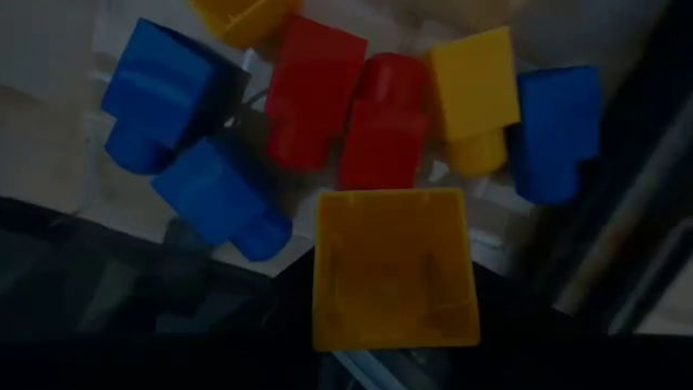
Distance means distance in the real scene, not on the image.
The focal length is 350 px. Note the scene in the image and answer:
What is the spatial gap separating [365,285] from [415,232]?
0.015m

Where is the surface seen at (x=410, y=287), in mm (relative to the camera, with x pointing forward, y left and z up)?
(69, -13, -18)

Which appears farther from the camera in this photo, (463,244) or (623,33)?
(623,33)

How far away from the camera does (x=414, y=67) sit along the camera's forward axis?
14.3 centimetres

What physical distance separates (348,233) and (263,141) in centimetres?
12.0

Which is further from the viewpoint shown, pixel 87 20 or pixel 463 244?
pixel 87 20

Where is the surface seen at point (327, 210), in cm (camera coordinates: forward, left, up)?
(7.4, 0.4, -0.3)

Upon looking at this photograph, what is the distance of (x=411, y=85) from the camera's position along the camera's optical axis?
0.143 meters

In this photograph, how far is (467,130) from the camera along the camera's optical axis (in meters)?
0.146

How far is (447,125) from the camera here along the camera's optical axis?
5.70 inches

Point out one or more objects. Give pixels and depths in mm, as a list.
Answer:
- orange block [395,267]: 70 mm

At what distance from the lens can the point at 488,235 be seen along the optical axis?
200 mm

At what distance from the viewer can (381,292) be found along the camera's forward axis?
69 millimetres

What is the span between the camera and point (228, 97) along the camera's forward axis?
172 millimetres

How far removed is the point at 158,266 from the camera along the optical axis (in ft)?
0.660

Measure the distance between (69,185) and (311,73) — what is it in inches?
5.78

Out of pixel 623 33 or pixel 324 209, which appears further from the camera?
pixel 623 33

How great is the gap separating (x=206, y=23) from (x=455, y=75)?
9.1 cm
